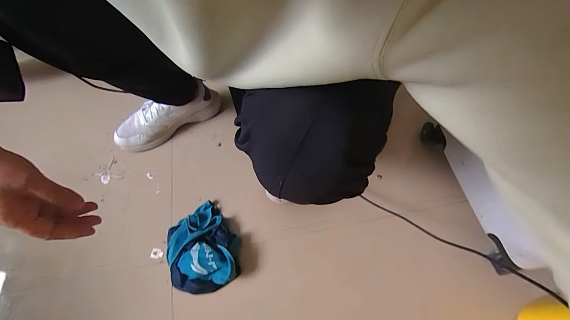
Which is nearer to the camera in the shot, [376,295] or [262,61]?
[262,61]

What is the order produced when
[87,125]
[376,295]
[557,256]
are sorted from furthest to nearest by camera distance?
[87,125]
[376,295]
[557,256]

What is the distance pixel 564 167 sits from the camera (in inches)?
7.00

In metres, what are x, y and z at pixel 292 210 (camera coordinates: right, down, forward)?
(0.016, 0.114, 0.612)

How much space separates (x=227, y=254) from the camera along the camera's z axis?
523mm

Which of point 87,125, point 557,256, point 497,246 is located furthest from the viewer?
point 87,125

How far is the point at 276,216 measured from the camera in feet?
1.99

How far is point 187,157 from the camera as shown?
68.3 centimetres

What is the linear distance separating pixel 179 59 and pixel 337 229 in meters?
0.49

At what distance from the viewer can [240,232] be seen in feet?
1.93

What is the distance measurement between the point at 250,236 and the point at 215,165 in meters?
0.20

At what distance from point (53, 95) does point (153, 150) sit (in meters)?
0.28

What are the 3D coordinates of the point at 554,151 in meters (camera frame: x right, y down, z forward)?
(0.180, -0.006, 0.180)

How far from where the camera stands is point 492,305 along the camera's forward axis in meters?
0.53

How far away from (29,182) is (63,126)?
0.49m

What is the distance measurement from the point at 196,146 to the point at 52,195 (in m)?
0.41

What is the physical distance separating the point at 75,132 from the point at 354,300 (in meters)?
0.79

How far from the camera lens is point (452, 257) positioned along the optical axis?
22.29 inches

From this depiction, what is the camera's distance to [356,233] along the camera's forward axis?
618 mm

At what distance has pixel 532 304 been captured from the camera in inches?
19.28

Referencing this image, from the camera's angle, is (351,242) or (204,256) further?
(351,242)

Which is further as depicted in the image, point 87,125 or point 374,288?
point 87,125

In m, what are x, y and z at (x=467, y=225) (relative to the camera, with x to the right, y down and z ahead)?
(0.382, 0.137, 0.564)
